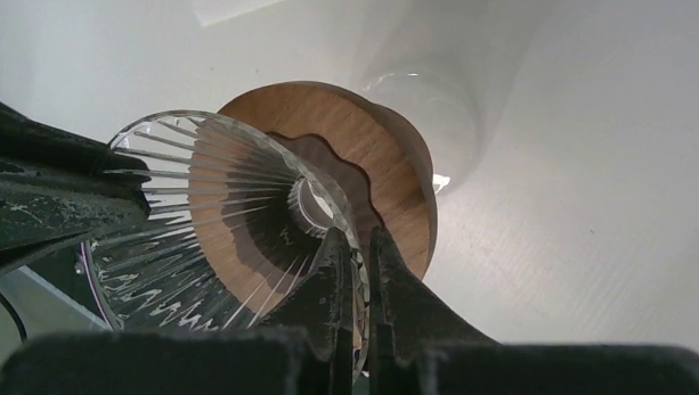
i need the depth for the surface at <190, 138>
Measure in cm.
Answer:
16 centimeters
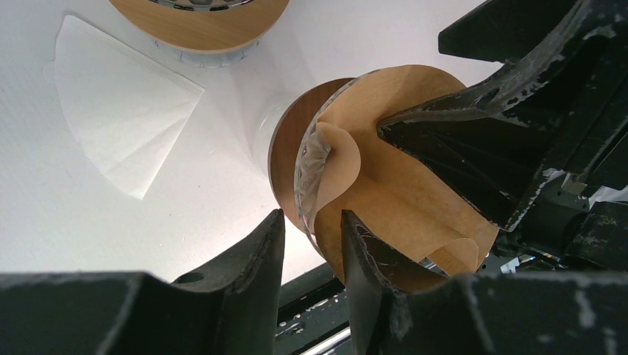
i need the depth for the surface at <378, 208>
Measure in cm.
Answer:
17 centimeters
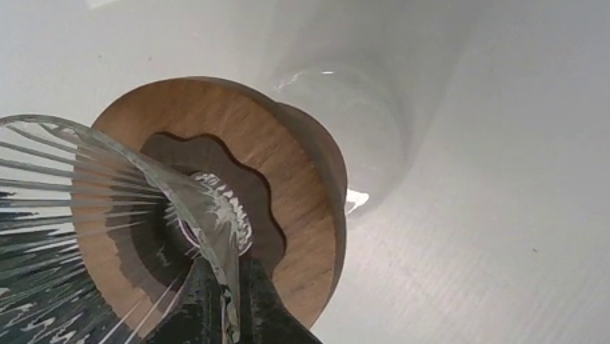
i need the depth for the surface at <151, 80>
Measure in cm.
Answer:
35 centimeters
